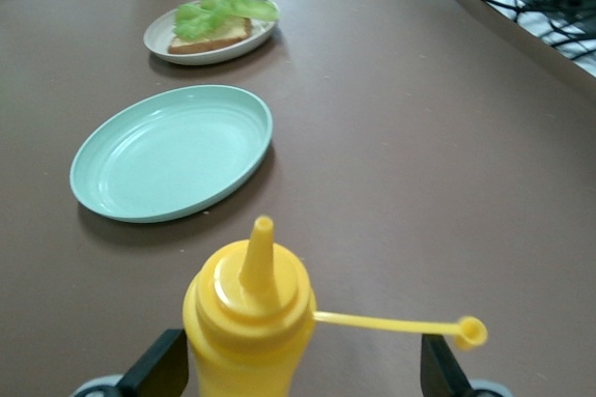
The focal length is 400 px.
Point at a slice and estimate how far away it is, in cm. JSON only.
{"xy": [233, 31], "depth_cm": 56.4}
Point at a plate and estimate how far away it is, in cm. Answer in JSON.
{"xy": [176, 151], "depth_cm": 41.7}
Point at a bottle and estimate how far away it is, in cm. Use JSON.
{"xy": [250, 301], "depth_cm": 13.7}
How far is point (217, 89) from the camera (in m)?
0.46
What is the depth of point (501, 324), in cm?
26.4
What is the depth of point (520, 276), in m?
0.29
